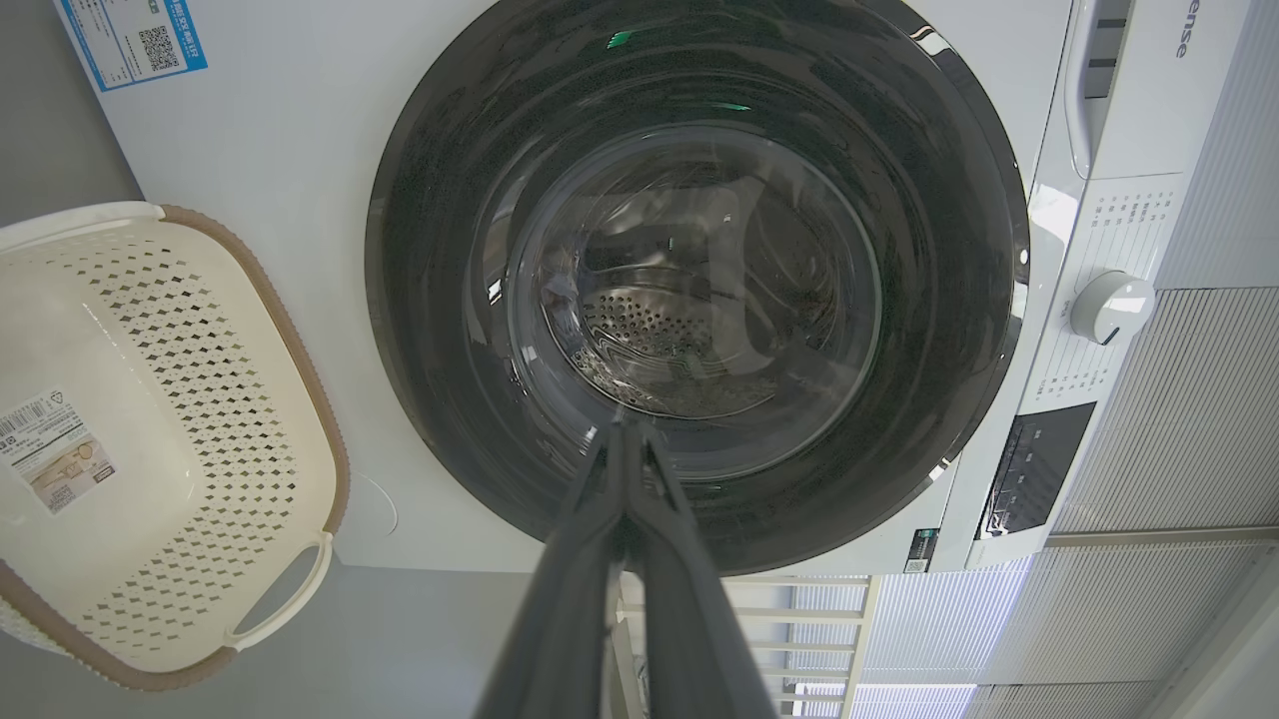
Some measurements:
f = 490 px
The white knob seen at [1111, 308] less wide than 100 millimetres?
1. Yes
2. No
1. Yes
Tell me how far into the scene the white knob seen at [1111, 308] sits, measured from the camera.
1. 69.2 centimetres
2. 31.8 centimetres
2. 31.8 centimetres
